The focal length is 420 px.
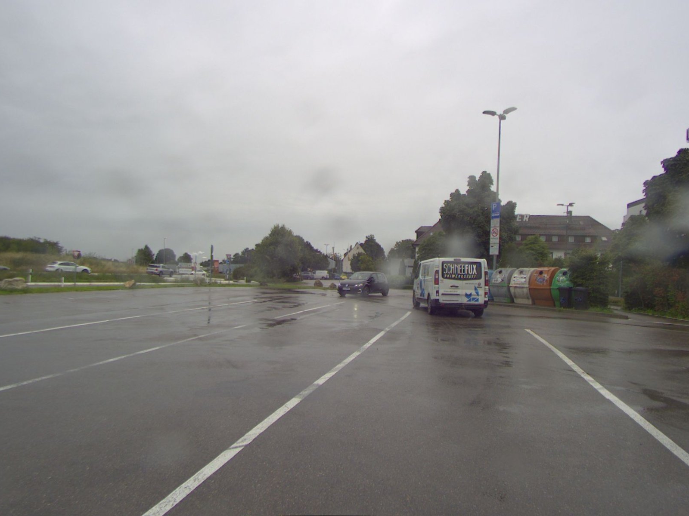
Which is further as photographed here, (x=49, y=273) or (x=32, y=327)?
(x=49, y=273)

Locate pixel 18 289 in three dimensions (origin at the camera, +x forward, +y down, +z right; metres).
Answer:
(17.19, 1.27, -13.59)

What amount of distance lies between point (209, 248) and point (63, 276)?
62.6ft

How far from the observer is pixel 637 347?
8772mm

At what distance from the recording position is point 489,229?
79.8 feet

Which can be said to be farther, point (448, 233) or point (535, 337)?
point (448, 233)

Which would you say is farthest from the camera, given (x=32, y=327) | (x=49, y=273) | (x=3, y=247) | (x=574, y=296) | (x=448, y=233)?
(x=3, y=247)

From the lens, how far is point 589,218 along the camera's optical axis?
236 ft

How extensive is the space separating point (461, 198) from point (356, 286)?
29.9 ft

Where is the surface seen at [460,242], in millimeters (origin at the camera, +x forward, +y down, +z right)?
(26179, -927, 7065)

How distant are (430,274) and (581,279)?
7.87 m

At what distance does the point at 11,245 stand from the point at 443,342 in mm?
70612

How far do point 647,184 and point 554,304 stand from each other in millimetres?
7246

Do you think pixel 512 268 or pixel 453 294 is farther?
pixel 512 268

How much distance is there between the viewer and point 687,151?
19286 millimetres

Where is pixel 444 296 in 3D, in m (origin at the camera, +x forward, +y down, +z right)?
(14.15, 1.24, 3.29)

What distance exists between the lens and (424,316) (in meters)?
14.0

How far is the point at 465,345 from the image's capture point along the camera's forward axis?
1402 cm

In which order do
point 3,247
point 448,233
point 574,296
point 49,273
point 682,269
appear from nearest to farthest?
point 574,296 → point 682,269 → point 448,233 → point 49,273 → point 3,247

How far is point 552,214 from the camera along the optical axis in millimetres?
73793

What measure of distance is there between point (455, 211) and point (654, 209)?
998 cm

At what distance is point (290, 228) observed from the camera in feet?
133

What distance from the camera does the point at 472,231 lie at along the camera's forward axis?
25.9 meters
